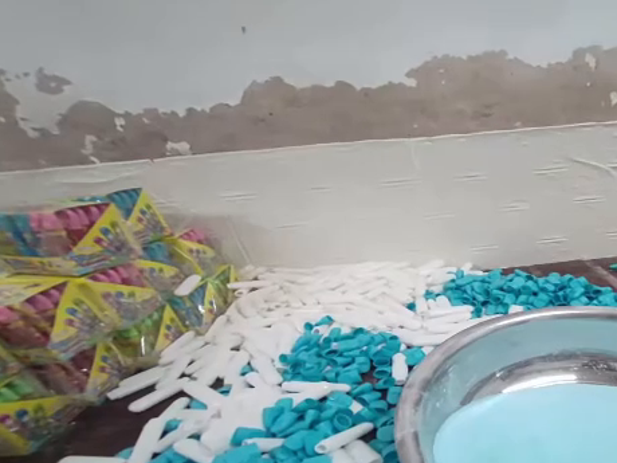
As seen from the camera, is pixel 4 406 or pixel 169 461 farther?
pixel 4 406

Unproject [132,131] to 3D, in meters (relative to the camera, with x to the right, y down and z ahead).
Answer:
(-0.283, -0.216, 0.969)

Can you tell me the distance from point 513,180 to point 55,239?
0.774 metres

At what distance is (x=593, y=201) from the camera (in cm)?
82.8

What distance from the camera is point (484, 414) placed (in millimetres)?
366

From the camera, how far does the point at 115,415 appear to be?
0.683 meters

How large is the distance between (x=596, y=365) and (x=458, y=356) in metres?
0.149

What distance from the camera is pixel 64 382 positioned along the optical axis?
698 millimetres

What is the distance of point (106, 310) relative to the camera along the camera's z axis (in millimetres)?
739

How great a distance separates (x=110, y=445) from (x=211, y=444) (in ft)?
0.742

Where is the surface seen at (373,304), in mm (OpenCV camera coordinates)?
(112, 174, 775)

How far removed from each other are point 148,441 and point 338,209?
62.4 centimetres

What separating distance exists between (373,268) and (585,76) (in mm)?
636

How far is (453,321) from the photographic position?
0.657 metres

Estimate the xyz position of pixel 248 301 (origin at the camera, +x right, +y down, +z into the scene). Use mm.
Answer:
(-117, 188, 918)

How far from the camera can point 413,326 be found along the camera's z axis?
0.672 m

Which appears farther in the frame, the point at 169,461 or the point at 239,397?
the point at 239,397

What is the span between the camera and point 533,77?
76.6 cm

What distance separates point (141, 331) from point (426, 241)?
58.0 centimetres

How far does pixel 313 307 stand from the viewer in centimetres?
81.9
